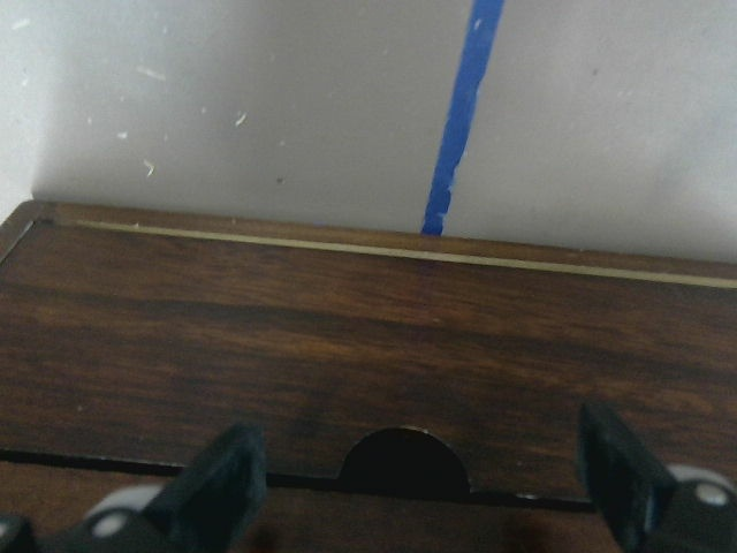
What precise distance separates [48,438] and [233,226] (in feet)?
0.358

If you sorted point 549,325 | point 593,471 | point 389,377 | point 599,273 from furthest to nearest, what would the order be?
point 599,273 → point 549,325 → point 389,377 → point 593,471

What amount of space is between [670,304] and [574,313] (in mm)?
44

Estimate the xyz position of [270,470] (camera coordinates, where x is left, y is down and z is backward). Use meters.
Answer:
(0.033, 0.060, -0.164)

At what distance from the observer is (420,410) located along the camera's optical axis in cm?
18.3

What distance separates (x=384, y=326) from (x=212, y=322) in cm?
6.5

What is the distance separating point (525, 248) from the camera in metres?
0.243

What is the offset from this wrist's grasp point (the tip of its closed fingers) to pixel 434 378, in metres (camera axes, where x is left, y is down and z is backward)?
(-0.009, -0.001, -0.034)

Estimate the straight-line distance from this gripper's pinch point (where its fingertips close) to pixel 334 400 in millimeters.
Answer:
36

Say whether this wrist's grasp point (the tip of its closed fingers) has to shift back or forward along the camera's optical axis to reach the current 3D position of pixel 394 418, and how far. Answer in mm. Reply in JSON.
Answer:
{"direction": "forward", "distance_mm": 21}

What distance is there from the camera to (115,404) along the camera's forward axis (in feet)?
0.578

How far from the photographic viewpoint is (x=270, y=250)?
23.2cm

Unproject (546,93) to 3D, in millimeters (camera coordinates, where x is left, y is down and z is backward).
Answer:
(-61, -66, -196)

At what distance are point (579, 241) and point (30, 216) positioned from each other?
0.244 meters

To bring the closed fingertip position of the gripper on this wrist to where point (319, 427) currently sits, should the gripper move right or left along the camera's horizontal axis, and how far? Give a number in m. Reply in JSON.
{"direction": "left", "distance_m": 0.030}

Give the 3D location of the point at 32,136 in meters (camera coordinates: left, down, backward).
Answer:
(0.143, -0.057, -0.222)

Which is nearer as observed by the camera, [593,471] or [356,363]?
[593,471]

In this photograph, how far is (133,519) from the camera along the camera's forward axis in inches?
3.67

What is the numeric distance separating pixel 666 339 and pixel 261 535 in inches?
6.63

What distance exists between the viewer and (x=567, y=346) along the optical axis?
209 mm

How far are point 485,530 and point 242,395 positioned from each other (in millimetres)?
88

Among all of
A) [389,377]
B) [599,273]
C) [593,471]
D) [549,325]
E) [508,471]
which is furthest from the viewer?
[599,273]

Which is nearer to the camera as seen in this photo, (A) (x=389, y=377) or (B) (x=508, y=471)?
(B) (x=508, y=471)

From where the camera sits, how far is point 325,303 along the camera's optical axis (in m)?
0.214

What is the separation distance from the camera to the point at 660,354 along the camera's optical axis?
0.690 feet

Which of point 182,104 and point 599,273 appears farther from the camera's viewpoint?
point 599,273

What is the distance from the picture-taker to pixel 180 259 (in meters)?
0.224
